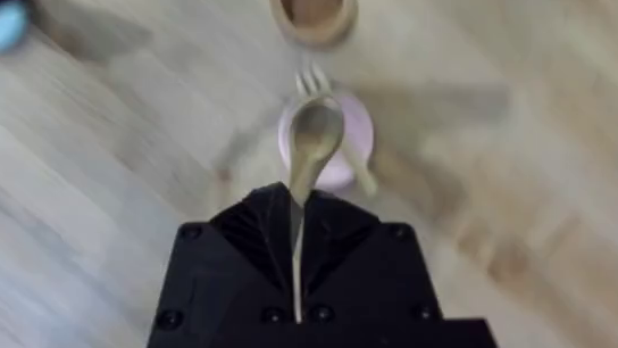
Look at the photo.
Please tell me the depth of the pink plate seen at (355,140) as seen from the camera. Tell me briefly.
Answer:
Somewhere near 0.349m.
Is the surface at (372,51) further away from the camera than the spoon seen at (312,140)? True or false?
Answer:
true
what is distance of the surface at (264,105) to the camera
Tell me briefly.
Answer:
Its depth is about 0.355m.
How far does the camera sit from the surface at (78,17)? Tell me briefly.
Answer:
0.344m.
